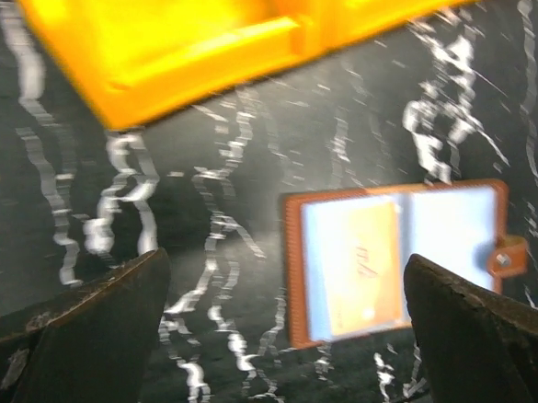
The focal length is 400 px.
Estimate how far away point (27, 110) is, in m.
0.212
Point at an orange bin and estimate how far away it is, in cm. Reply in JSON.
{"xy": [152, 46], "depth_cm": 22.0}
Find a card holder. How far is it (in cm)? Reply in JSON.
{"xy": [358, 228], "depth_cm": 26.4}
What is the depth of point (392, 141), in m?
0.270
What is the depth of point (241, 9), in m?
0.228
